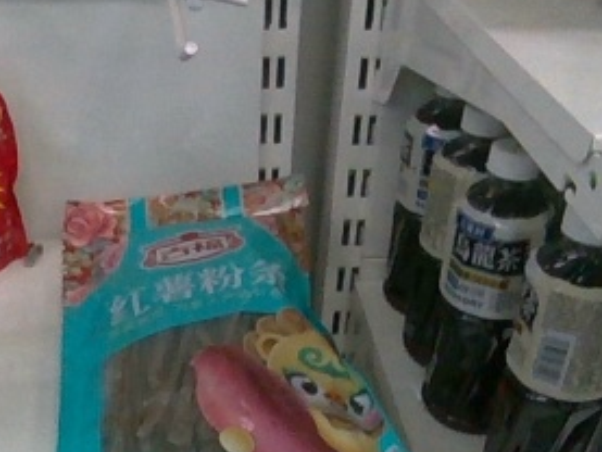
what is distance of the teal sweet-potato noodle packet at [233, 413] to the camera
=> Roughly 48.6 centimeters.
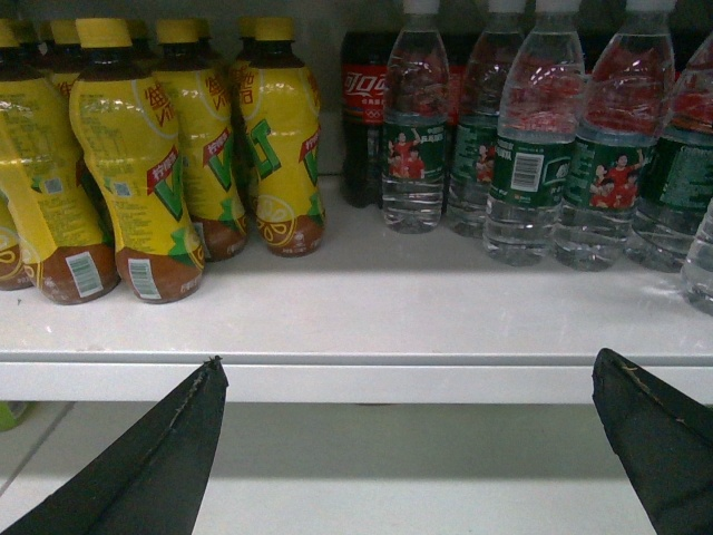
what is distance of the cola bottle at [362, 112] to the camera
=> Roughly 47.1 centimeters.
